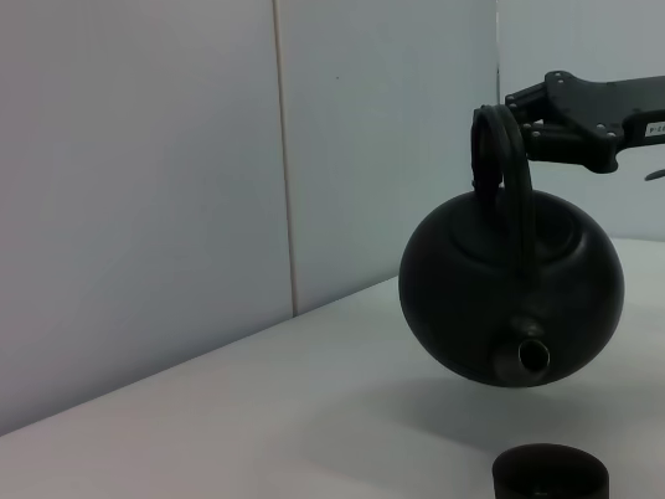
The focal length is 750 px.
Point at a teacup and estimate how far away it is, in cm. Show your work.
Pixel: (550, 476)
Edges: (493, 471), (607, 471)
Apparent span = 607 - 493 = 114 px
Physical span ≈ 5.1 cm
Depth = focal length · physical span / apparent span = 750 · 5.1 / 114 = 33.6 cm
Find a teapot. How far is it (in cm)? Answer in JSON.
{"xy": [513, 289], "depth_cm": 38.2}
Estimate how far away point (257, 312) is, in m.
0.650
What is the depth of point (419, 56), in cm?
81.8
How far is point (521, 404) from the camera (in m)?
0.480
